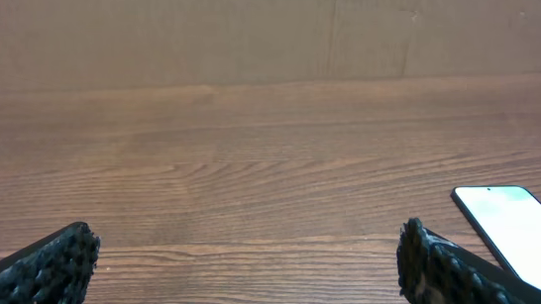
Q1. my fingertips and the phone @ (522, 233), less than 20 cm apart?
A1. No

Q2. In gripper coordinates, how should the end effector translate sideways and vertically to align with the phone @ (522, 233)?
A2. Right: 24.4 cm, then down: 14.0 cm

